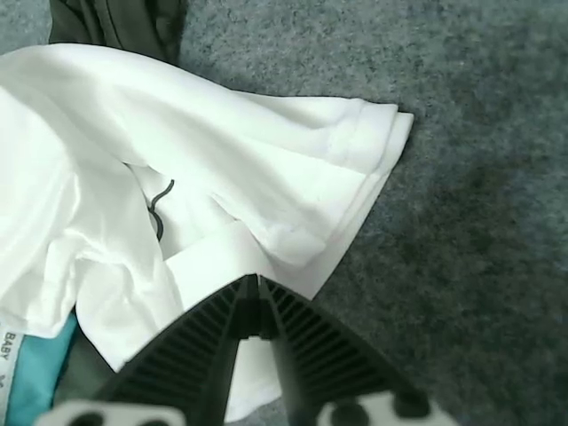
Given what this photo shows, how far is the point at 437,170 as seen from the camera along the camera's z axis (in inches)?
5.94

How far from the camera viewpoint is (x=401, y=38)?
0.167 m

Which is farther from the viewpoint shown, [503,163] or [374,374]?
[503,163]

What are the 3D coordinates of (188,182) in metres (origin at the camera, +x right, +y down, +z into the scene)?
(-0.036, -0.011, 0.153)

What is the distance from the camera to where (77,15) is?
0.694 feet

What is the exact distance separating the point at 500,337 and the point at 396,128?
0.078 metres

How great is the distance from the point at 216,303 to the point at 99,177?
0.071m

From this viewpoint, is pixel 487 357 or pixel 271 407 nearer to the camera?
pixel 487 357

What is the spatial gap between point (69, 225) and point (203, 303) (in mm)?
65

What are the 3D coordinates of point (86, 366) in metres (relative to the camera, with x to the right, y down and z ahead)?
(-0.087, 0.069, 0.179)

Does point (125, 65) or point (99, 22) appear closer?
point (125, 65)

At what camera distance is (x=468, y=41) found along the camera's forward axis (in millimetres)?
157

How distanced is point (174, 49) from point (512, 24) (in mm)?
154

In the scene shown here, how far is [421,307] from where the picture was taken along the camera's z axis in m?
0.143

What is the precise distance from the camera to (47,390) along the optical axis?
17.8 centimetres

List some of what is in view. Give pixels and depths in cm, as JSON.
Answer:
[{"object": "white shirt", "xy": [223, 160], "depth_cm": 15.4}]

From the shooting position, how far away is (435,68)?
0.523 feet

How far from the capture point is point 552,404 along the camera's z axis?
124mm
